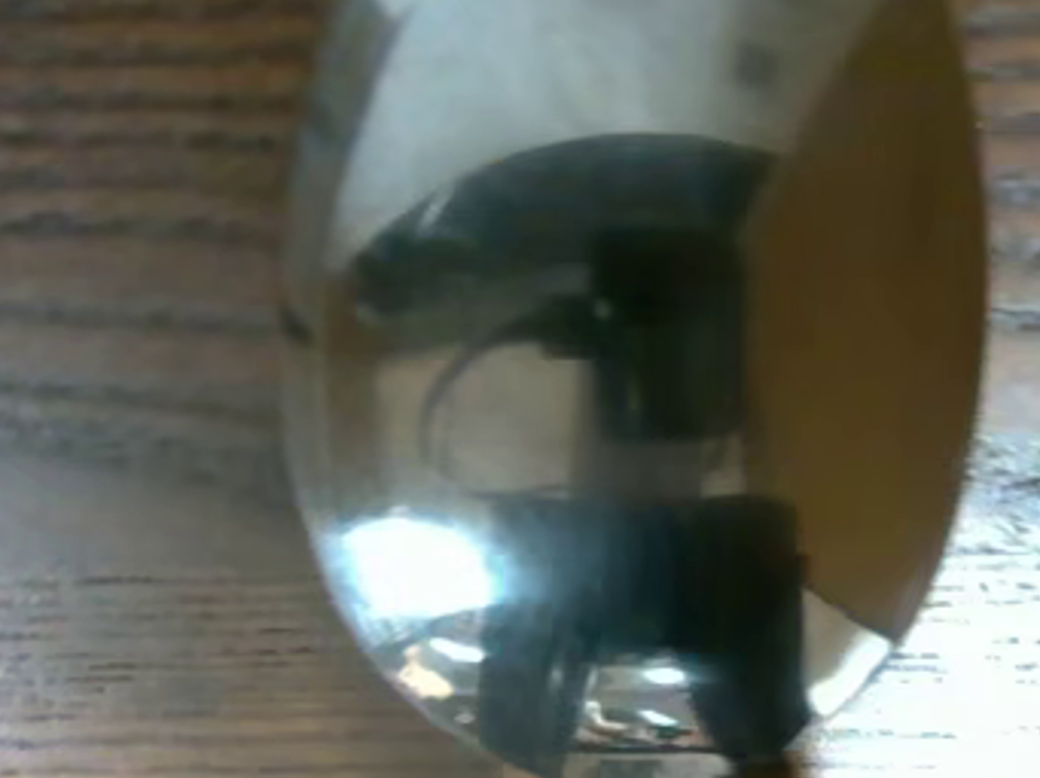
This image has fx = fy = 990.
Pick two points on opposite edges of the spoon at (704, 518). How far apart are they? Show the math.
True size ≈ 5.0 cm
Opposite edges: (306, 518), (950, 518)
Size in the image = 950 - 306 = 644 px
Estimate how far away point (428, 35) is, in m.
0.061
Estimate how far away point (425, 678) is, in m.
0.078
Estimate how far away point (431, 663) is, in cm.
7.7
